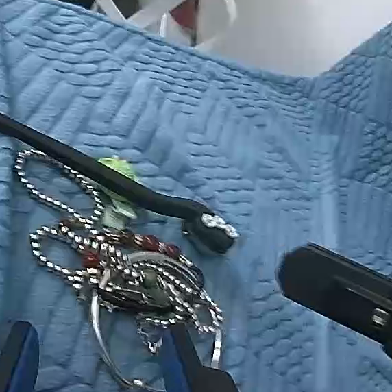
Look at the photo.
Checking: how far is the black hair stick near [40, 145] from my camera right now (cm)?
About 16.6 cm
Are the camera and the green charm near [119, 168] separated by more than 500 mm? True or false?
False
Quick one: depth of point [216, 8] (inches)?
About 26.6 in
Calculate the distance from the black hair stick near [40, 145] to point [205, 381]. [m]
About 0.120 m
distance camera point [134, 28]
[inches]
About 11.4 in
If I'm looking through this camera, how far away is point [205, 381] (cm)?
About 9.1 cm
